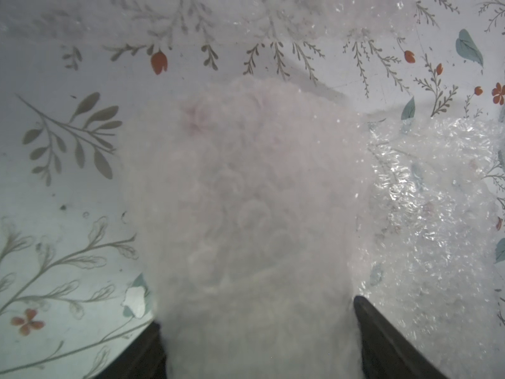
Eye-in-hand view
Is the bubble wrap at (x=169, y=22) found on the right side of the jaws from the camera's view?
No.
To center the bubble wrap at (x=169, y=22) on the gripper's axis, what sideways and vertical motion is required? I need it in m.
0.054 to the left, then 0.110 up
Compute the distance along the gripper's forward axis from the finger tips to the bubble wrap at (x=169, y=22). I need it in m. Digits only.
0.070
